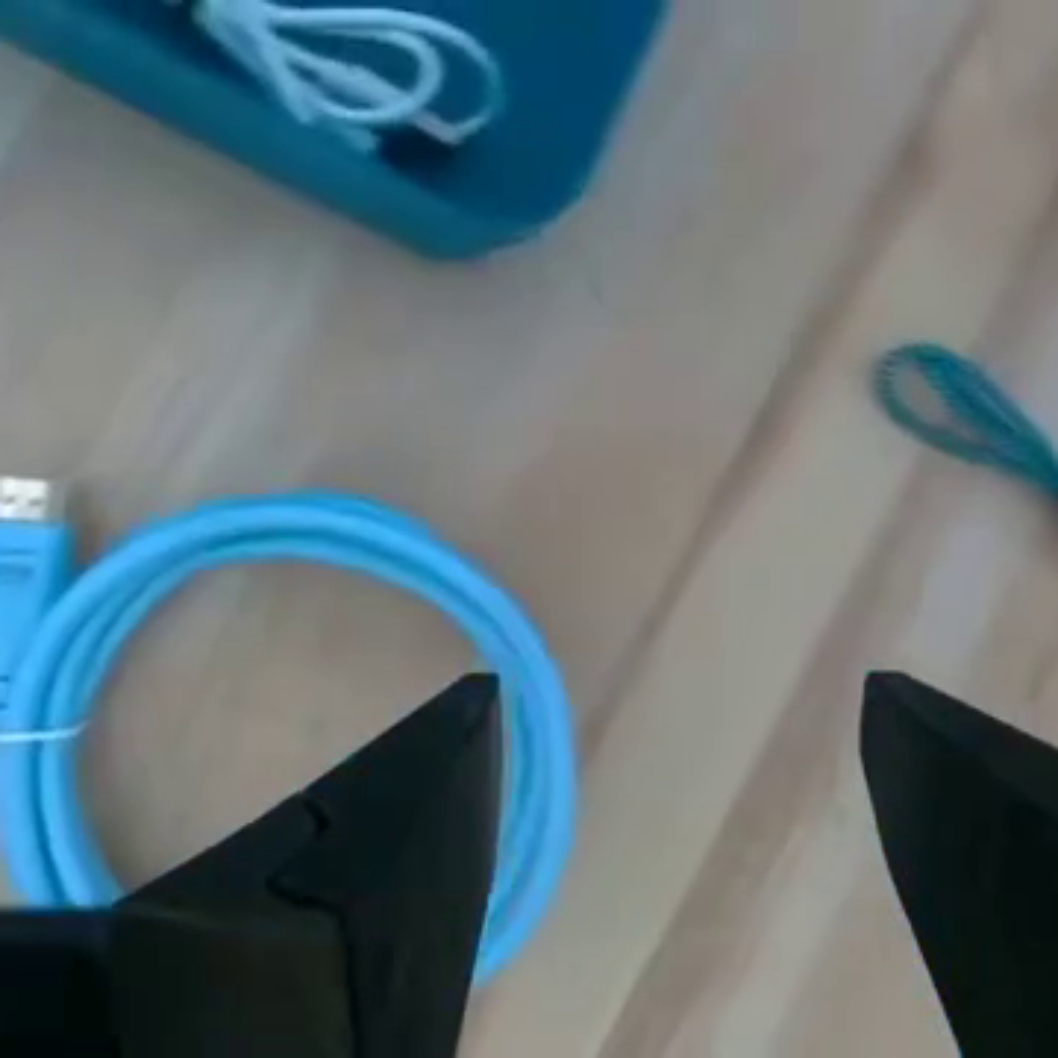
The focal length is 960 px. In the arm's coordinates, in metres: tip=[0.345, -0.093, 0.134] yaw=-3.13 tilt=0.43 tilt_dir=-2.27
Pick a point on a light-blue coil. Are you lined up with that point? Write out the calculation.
Light-blue coil: pixel (277, 692)
Spot straight below the gripper: (500, 613)
Offset right in the image ~ -0.048 m
Offset up in the image ~ -0.022 m
Image right, in the arm's axes = (cos(yaw), sin(yaw)) = (cos(-3.13), sin(-3.13)) = (-1.000, -0.012)
Image up, in the arm's axes = (-sin(yaw), cos(yaw)) = (0.012, -1.000)
Move = offset right * image right + offset up * image up = -0.048 * (-1.000, -0.012) + (-0.022) * (0.012, -1.000) = (0.048, 0.023) m
New position = tip + move = (0.345, -0.093) + (0.048, 0.023) = (0.393, -0.070) m
Length of the move = sqrt(0.048**2 + 0.023**2) = 0.053 m
Lined up (within 0.02 m)? 0.053 >= 0.02, so no
